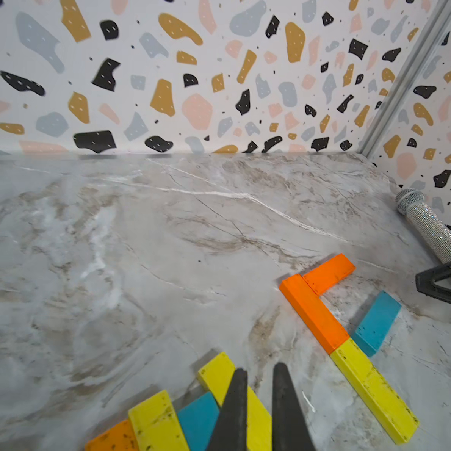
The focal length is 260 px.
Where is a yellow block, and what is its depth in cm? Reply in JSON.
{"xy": [390, 409], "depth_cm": 24.0}
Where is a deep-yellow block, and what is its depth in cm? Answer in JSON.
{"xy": [152, 415], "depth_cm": 19.1}
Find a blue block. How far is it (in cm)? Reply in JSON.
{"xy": [372, 330], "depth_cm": 29.4}
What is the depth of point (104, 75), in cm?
36.4
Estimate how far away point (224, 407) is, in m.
0.07
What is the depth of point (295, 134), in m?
0.59
